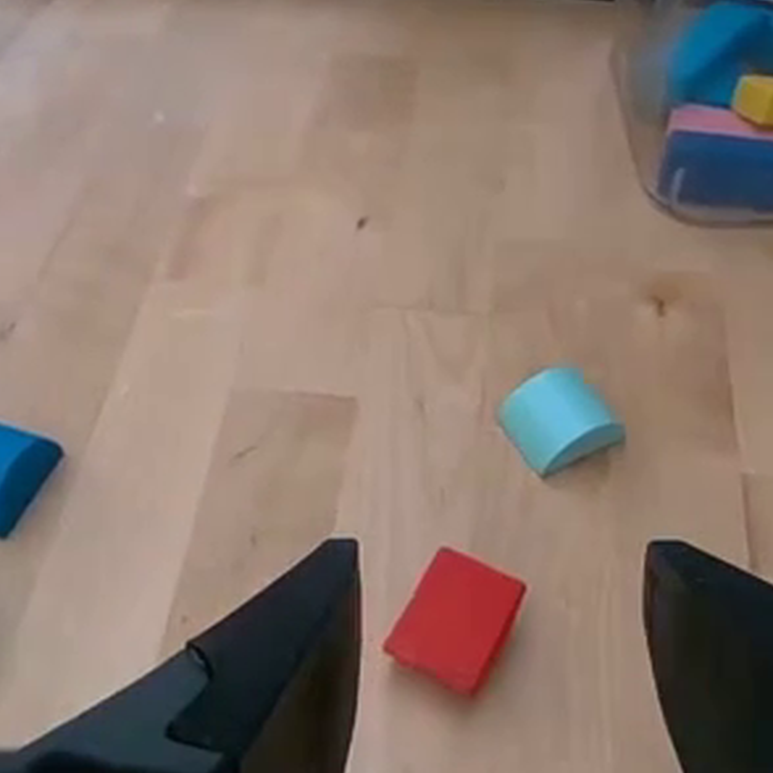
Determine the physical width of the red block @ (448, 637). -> 3.0 cm
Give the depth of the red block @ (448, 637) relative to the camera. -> 24.8 cm
